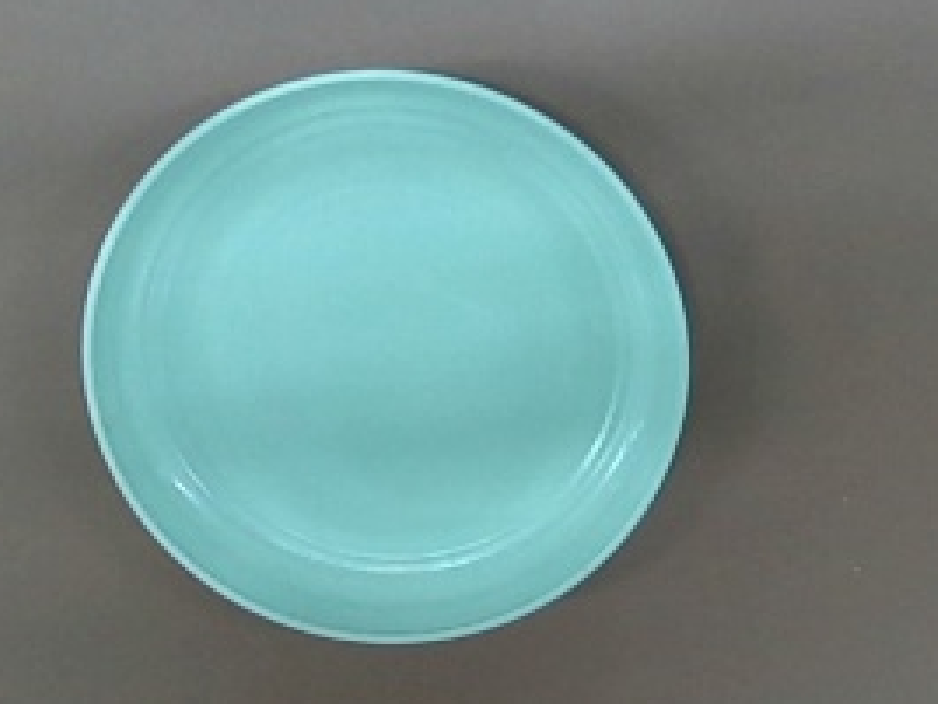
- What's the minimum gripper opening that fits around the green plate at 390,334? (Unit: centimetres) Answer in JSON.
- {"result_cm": 19.6}
